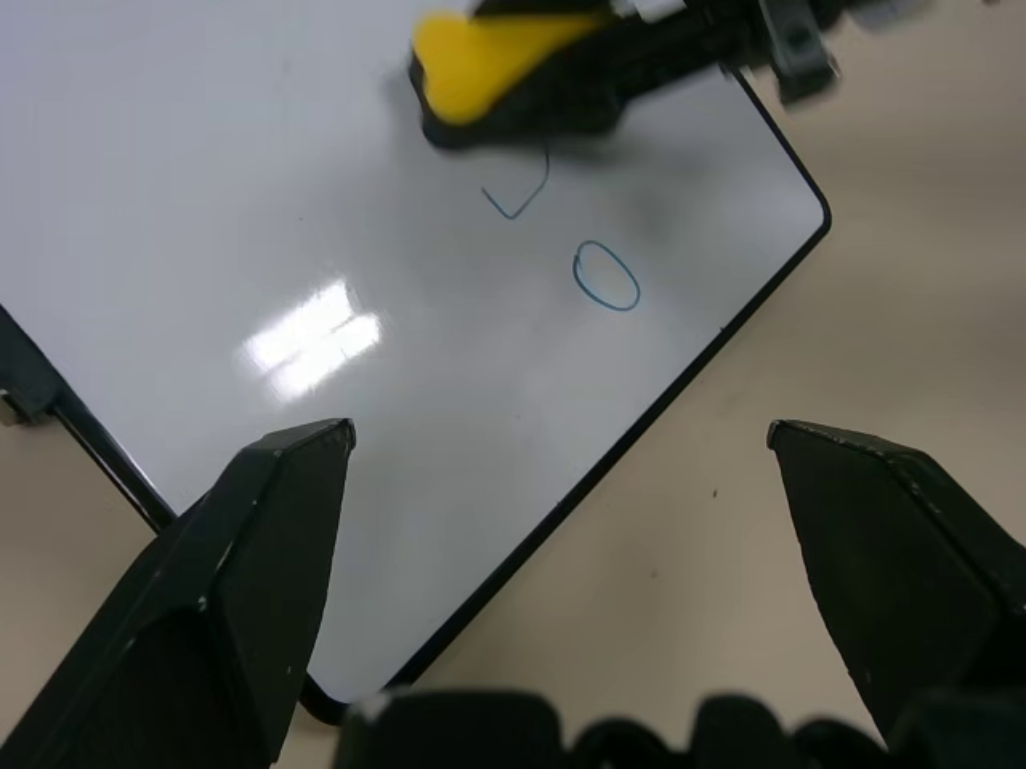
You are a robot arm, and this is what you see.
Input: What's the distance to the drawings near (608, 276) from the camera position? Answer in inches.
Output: 8.4 in.
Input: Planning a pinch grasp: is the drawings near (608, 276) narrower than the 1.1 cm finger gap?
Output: No.
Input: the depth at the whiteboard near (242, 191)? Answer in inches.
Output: 6.4 in.
